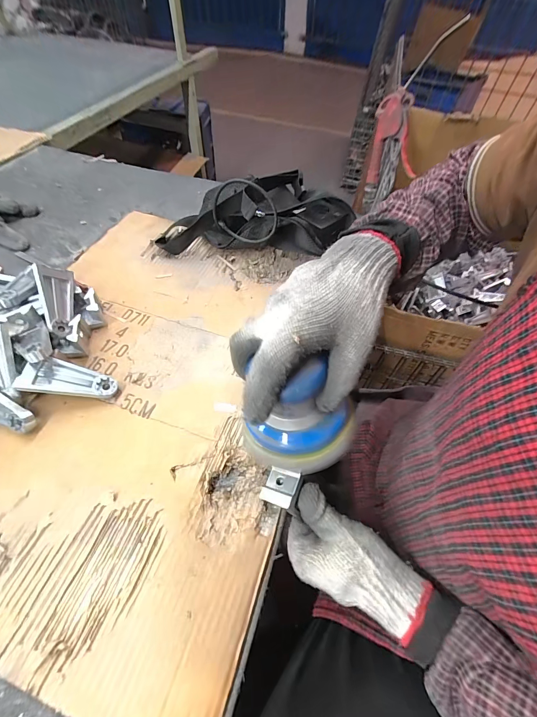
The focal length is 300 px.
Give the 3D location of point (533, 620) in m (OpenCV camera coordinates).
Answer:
(0.148, 0.147, 0.168)

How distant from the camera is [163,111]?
133.4cm

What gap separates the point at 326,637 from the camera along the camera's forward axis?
317 millimetres

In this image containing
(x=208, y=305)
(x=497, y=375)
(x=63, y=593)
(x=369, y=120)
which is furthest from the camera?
(x=369, y=120)

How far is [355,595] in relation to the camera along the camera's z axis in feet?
0.898

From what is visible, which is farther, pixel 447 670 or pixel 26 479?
pixel 26 479

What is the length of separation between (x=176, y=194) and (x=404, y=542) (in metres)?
0.674

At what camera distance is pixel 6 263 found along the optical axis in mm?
483

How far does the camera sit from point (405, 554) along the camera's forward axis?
0.317 meters

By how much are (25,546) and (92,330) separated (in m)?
0.245

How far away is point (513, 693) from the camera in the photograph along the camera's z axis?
21.8cm

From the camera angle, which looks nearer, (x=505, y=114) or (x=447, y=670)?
(x=447, y=670)

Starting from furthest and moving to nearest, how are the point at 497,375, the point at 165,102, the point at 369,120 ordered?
1. the point at 369,120
2. the point at 165,102
3. the point at 497,375

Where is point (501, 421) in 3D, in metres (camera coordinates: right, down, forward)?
(0.152, 0.041, 0.197)

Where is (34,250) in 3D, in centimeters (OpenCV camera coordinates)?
(-38.5, -17.8, 49.4)

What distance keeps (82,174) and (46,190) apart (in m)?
0.083

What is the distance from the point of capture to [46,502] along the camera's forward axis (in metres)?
0.285

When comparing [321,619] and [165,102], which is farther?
[165,102]

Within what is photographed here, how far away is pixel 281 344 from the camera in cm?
22.0

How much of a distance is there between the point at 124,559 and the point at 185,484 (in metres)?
0.077

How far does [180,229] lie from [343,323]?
0.416 meters

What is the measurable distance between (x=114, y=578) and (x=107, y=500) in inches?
2.59

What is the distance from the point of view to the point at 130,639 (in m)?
0.235
